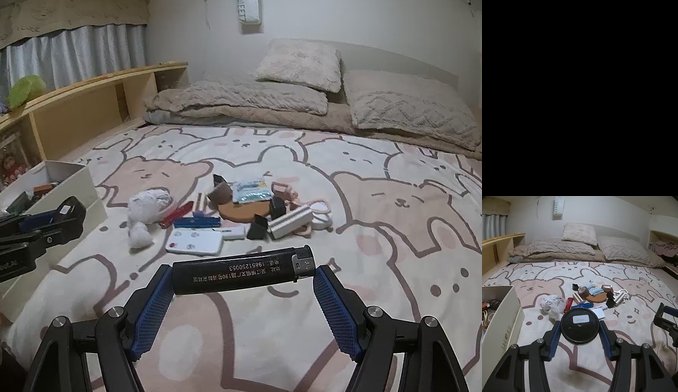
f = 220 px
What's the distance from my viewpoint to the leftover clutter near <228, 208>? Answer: Roughly 37 cm.
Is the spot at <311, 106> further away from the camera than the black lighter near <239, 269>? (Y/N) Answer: Y.
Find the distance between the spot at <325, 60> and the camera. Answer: Roughly 79 cm.
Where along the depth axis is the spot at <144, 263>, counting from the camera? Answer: Roughly 28 cm.
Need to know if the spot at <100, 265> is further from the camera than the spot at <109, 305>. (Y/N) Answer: Y.
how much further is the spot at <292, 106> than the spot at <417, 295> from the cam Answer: Roughly 59 cm.
